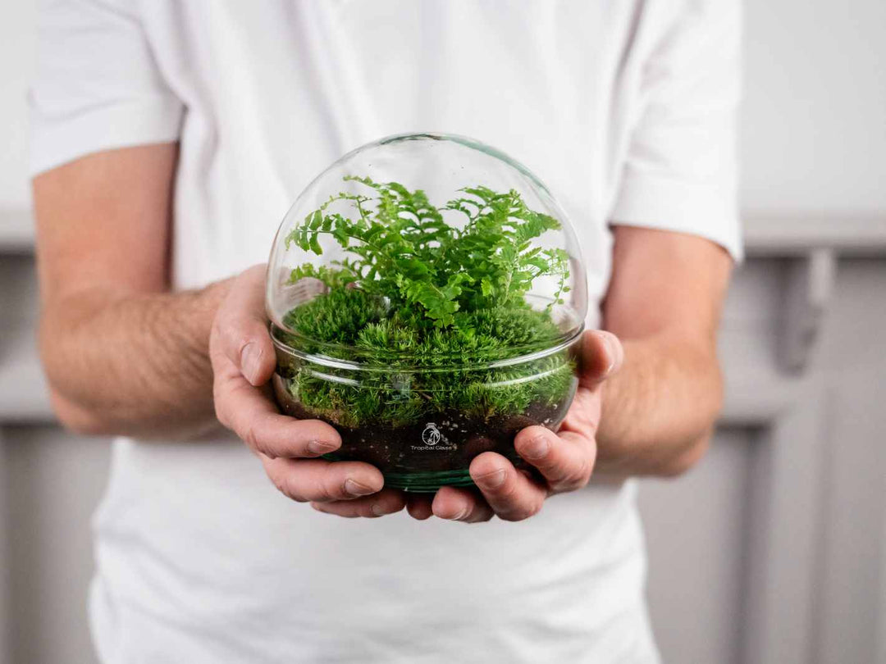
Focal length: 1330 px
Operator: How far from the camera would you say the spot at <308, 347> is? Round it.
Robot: 0.68 metres
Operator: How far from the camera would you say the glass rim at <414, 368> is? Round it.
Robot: 0.65 metres
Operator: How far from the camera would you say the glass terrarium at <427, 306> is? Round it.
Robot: 0.65 metres
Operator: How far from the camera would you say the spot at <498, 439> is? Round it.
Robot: 0.68 metres
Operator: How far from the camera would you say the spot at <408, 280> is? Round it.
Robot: 0.65 metres
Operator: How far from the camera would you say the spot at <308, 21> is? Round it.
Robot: 0.92 metres
